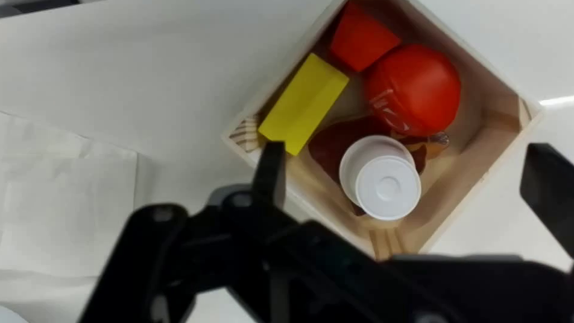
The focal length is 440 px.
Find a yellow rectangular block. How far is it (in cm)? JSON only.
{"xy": [306, 100], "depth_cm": 27.5}
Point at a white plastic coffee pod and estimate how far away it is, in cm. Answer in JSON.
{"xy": [388, 183], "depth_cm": 24.7}
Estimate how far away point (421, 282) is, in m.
0.087
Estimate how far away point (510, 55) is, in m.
0.305
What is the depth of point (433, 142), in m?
0.297
